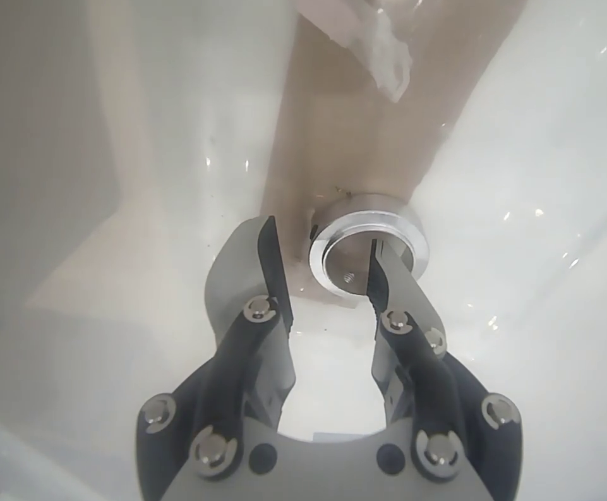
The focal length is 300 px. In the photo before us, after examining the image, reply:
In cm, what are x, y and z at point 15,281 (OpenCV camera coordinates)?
(-16.9, 1.8, 18.2)

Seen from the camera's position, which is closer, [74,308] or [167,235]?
[167,235]

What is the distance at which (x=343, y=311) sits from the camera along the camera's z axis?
6.83 inches

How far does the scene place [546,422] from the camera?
0.239 metres

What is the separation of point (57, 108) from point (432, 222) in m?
0.156

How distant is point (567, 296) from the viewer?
147mm

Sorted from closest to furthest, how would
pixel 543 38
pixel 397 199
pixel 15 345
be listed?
pixel 543 38 → pixel 397 199 → pixel 15 345

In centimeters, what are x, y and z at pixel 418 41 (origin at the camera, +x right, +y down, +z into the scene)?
(3.6, -6.6, 9.0)

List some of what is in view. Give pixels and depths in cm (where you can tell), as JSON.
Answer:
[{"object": "brown cardboard strip", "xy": [350, 122], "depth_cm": 10.8}, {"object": "shiny metal ring", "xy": [410, 234]}]

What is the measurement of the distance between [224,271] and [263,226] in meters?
0.024

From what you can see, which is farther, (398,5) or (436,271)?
(436,271)

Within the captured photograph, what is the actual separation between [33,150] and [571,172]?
218 millimetres

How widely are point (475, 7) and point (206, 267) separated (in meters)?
0.153

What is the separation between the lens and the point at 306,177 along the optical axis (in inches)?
4.91

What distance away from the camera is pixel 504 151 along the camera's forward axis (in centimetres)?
10.7

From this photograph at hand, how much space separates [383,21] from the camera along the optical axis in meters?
0.088

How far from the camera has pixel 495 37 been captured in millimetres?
86

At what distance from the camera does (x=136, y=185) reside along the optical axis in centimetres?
13.4
